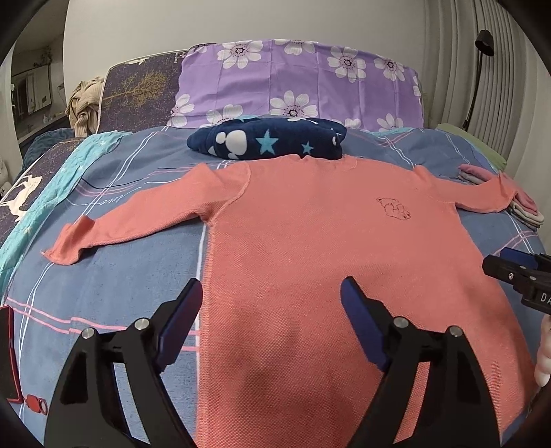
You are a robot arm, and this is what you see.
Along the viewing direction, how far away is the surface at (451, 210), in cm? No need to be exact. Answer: I'd say 26cm.
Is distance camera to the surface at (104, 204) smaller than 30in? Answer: yep
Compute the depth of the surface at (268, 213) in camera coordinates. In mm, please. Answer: Estimated at 255mm.
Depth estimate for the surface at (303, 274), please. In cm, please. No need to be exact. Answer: It's roughly 19cm from the lens.
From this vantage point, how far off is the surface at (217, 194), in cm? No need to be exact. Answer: I'd say 27cm.
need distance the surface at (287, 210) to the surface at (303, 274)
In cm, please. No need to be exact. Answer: Roughly 10cm in a straight line.
